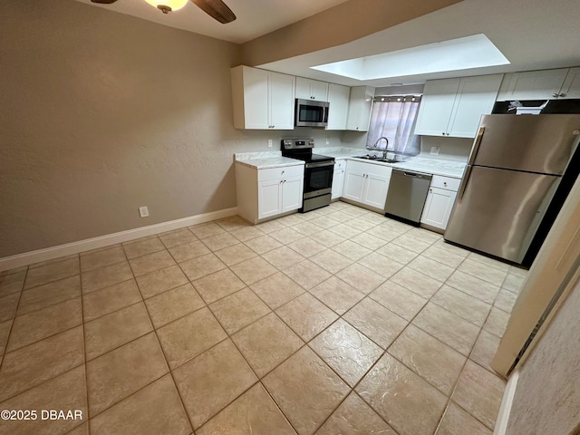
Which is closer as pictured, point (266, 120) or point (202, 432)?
point (202, 432)

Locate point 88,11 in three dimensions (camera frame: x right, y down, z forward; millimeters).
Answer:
(-1876, -1918, 2152)

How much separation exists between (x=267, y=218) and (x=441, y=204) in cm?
252

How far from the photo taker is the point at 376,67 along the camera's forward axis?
366cm

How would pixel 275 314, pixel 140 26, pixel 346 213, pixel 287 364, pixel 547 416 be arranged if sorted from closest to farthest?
pixel 547 416, pixel 287 364, pixel 275 314, pixel 140 26, pixel 346 213

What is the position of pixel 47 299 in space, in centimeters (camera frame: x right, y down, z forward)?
(-206, 70, 197)

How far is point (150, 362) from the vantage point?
150 cm

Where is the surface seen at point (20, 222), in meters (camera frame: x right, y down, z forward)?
(-2.67, 0.05, 2.29)

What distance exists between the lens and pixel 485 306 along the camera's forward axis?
2076 millimetres

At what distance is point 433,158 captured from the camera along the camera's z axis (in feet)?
12.3

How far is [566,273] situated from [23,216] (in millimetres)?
4238

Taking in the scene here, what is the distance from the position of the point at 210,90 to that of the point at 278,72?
3.24 ft

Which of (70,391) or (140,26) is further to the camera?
(140,26)

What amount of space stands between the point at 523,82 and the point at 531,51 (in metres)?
0.82

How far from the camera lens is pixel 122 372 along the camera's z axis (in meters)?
1.43

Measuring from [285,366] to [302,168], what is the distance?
2779 mm

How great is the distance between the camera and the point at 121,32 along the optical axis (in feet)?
7.72

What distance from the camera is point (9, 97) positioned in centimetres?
201

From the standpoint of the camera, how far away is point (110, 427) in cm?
117

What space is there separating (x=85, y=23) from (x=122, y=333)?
2.80 m

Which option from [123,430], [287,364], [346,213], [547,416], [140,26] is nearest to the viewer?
[547,416]

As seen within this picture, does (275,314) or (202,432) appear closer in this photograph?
(202,432)

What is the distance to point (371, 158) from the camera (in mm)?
4250
